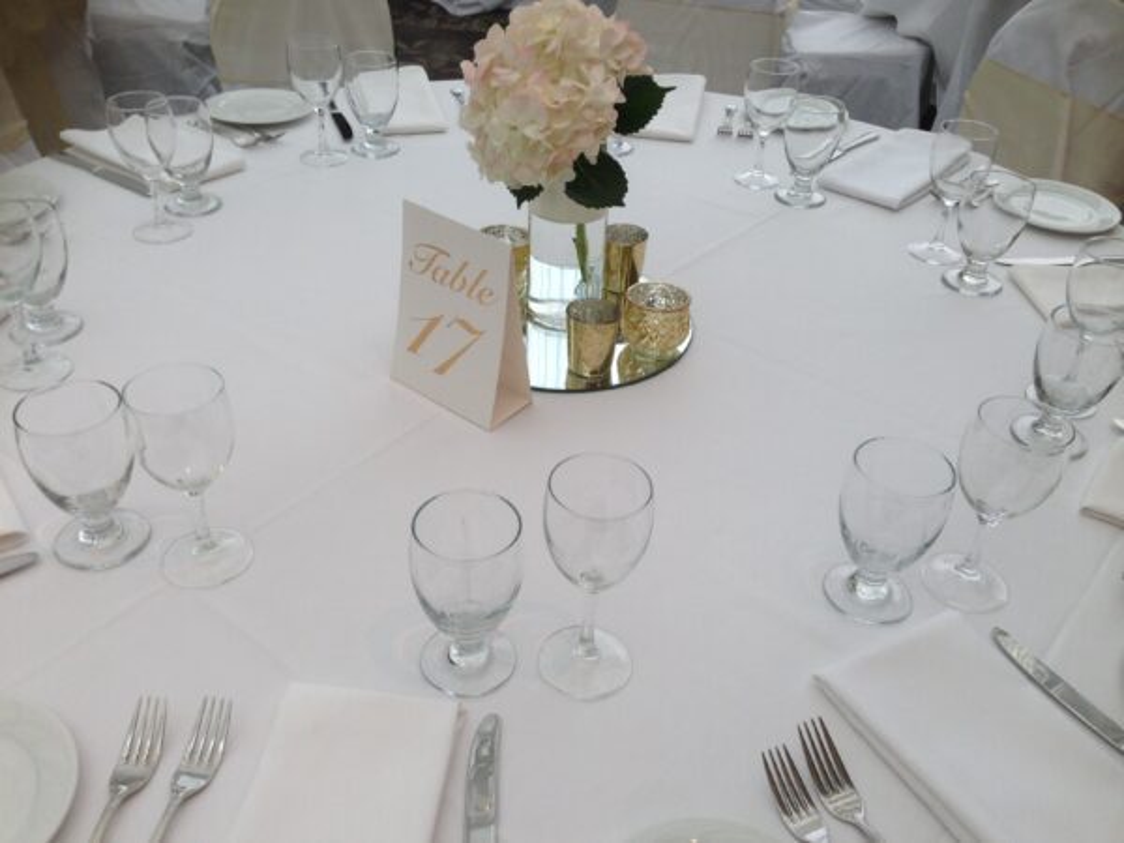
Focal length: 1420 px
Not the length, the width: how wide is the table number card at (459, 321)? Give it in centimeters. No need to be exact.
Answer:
11
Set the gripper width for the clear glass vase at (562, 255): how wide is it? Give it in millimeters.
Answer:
70
